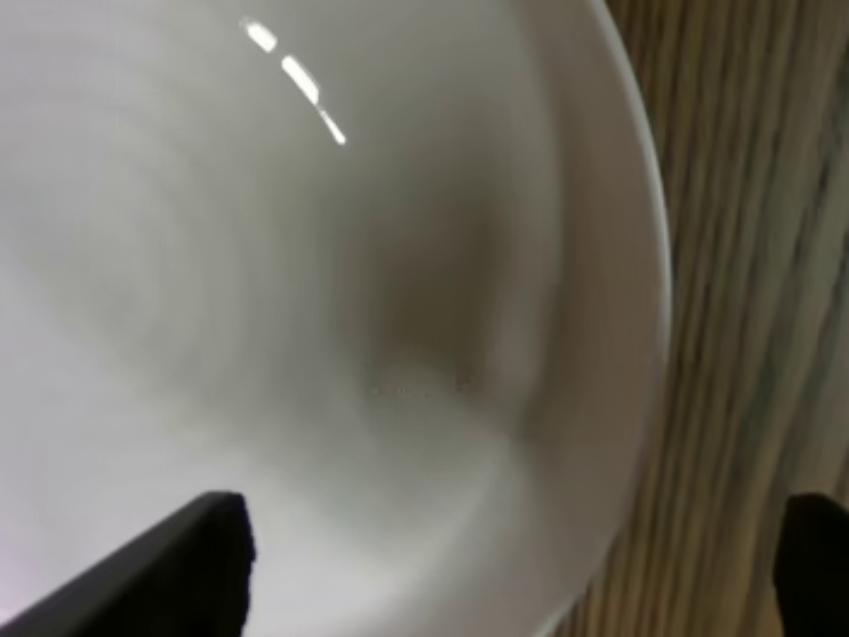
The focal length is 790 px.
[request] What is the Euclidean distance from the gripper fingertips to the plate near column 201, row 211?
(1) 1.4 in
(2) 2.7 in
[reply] (2) 2.7 in
